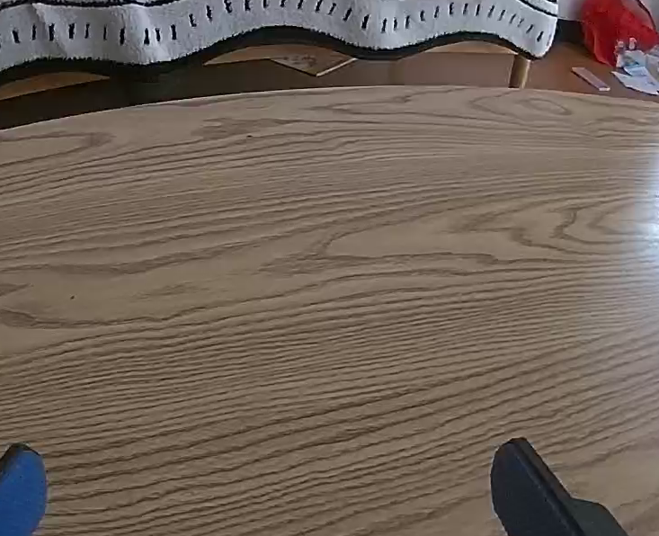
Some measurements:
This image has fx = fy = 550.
1. Which of the red bag located at (617, 19) and the wooden table located at (262, 266) is at the greater distance from the camera?
a. the red bag
b. the wooden table
a
2. Which one is less deep in the scene, the surface at (360, 504) or the surface at (132, 90)?
a. the surface at (360, 504)
b. the surface at (132, 90)
a
3. Could you estimate how far the surface at (620, 343) is from the camera?
a. 123.7 centimetres
b. 254.8 centimetres
c. 29.1 centimetres
d. 60.0 centimetres
c
4. Could you tell me how far apart the red bag located at (617, 19) and the wooden table located at (262, 266) really are?
a. 25.4 centimetres
b. 52.7 centimetres
c. 109.6 centimetres
d. 227.8 centimetres
d
